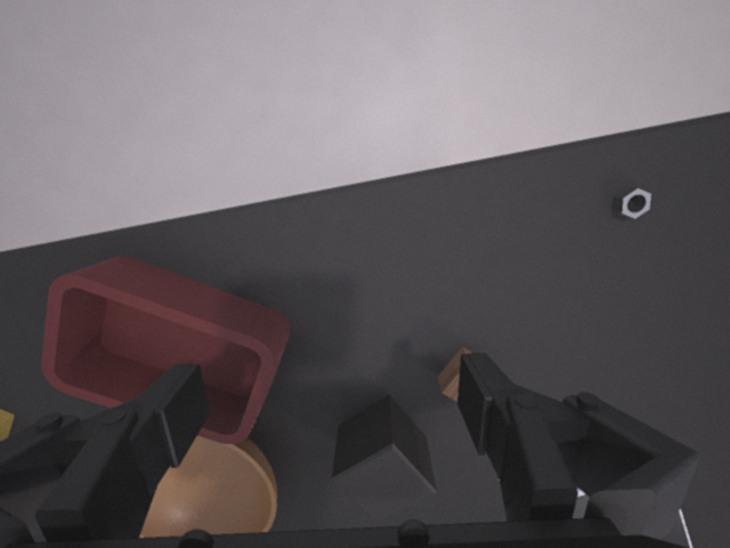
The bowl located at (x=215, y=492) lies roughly 0.197 m from the fingertips.
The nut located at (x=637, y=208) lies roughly 0.173 m from the fingertips.
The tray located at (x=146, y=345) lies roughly 0.151 m from the fingertips.
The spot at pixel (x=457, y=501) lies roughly 0.196 m from the fingertips.
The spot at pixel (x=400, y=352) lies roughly 0.098 m from the fingertips.
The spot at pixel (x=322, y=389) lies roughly 0.109 m from the fingertips.
